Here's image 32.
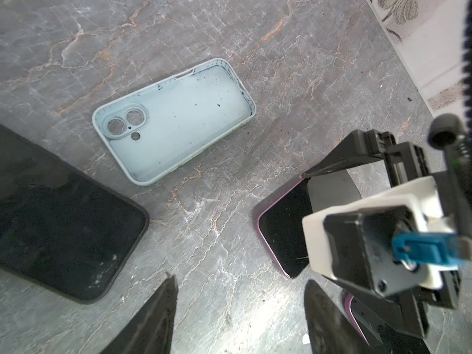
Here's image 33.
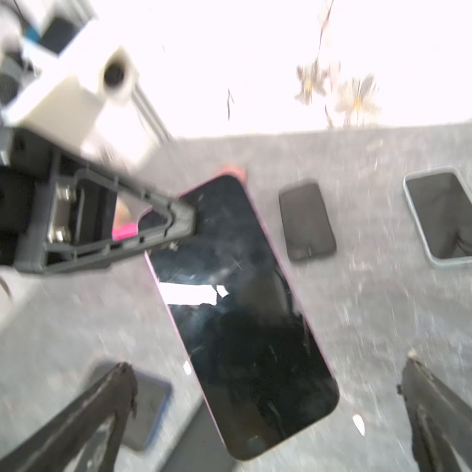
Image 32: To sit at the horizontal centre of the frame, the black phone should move right.
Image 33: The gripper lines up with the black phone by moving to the right.
